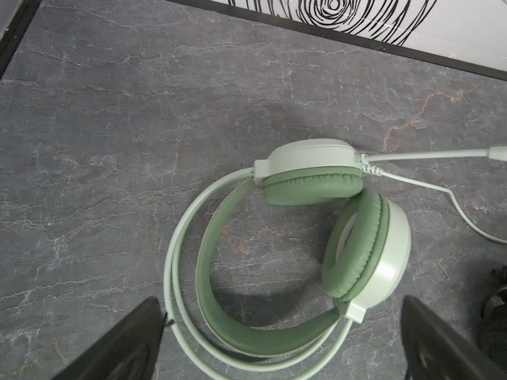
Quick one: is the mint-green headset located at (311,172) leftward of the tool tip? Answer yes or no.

No

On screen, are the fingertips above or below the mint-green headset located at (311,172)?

Below

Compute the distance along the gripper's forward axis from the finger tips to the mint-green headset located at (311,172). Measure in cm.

12.9

